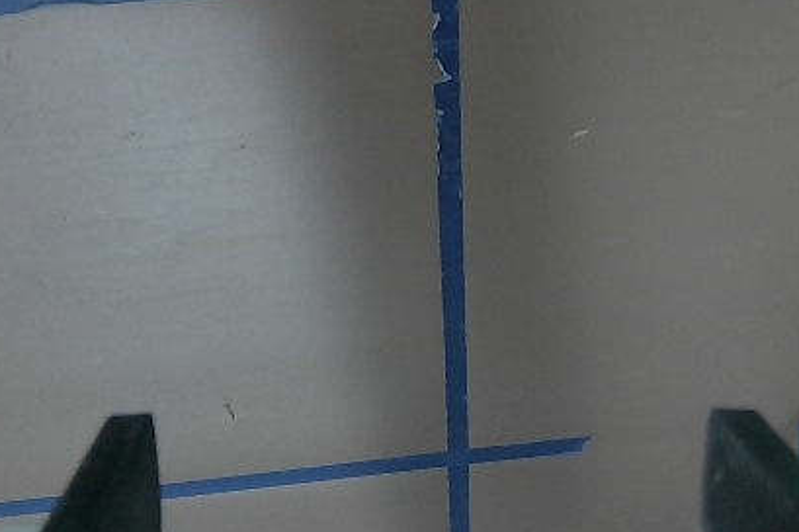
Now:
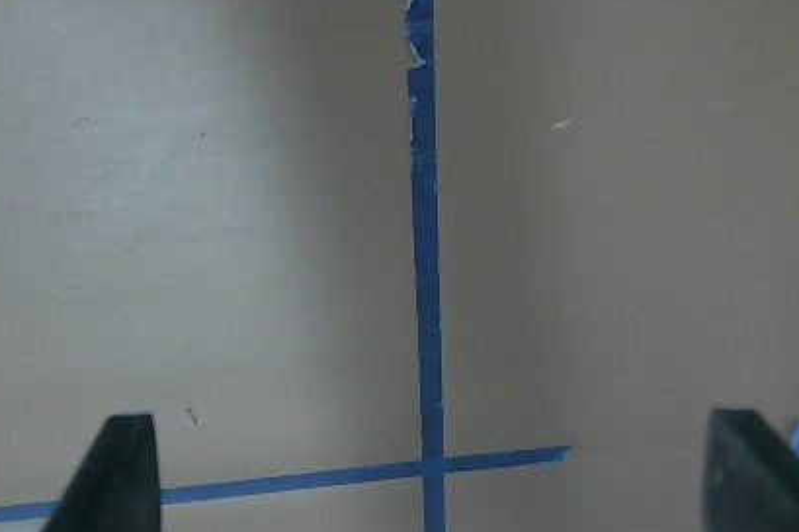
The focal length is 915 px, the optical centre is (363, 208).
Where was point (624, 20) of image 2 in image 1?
[638, 36]
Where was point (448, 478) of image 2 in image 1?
[472, 468]
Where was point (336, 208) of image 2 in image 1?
[367, 214]
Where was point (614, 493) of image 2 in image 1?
[631, 483]
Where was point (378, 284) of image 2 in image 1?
[406, 285]
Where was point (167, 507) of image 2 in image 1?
[205, 497]
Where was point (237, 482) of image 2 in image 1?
[272, 473]
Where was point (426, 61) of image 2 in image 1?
[452, 76]
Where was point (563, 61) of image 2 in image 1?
[581, 75]
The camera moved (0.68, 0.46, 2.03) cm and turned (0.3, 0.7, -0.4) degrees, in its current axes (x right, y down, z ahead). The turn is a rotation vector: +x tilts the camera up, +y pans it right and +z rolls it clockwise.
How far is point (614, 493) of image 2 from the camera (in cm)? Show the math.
In image 1: (631, 483)
Lens distortion: small
Corrected for the turn = (631, 483) rotated by (-0.3, -0.7, 0.4) degrees = (617, 489)
Shift in y = 489 − 493 = -4 px, too small to triangulate
Depth by eye ≈ 43.0 cm
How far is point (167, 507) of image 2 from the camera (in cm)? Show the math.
In image 1: (205, 497)
Lens distortion: small
Corrected for the turn = (205, 497) rotated by (-0.3, -0.7, 0.4) degrees = (191, 502)
Shift in x = 191 − 167 = 24 px
Pixels from centre = 191 − 363 = -172 px
Depth = (focal length × move right − pixels from centre × move ahead) / shift = (915 × 0.68 − (-172) × 2.03) / 24 = (622.2 − (-349.16)) / 24 = 971.36 / 24 = 40.5 cm
